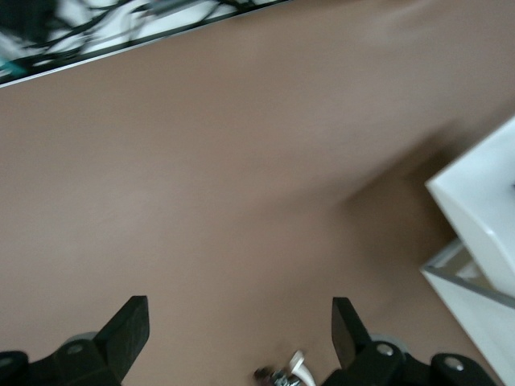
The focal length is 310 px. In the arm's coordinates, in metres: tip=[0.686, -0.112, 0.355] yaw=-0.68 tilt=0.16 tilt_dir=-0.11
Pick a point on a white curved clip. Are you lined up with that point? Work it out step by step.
White curved clip: pixel (299, 370)
Going straight down, the gripper lands at: (225, 233)
Offset right in the image ≈ 0.123 m
Offset up in the image ≈ -0.239 m
Image right, in the arm's axes = (cos(yaw), sin(yaw)) = (cos(-0.68), sin(-0.68)) = (0.778, -0.629)
Image up, in the arm's axes = (-sin(yaw), cos(yaw)) = (0.629, 0.778)
Move = offset right * image right + offset up * image up = 0.123 * (0.778, -0.629) + (-0.239) * (0.629, 0.778) = (-0.055, -0.263) m
Target = tip + move = (0.686, -0.112) + (-0.055, -0.263) = (0.631, -0.375) m
Length of the move = sqrt((-0.055)^2 + (-0.263)^2) = 0.269 m
Lined up (within 0.02 m)? 0.269 >= 0.02, so no
